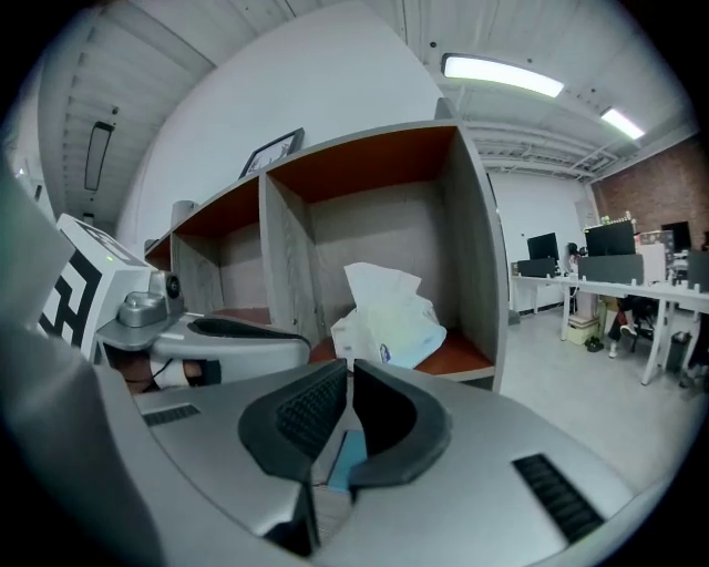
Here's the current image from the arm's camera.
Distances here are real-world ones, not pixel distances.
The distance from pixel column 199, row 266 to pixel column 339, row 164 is 40.4 cm.
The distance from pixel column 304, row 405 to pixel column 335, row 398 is 3.4 cm.
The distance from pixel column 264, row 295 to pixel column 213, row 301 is 16.5 cm.
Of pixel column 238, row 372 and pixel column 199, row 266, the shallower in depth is pixel column 238, row 372.
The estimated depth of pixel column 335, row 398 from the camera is 8.9 cm.
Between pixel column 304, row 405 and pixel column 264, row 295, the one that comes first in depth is pixel column 304, row 405.
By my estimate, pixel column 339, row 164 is 19.7 cm from the camera.
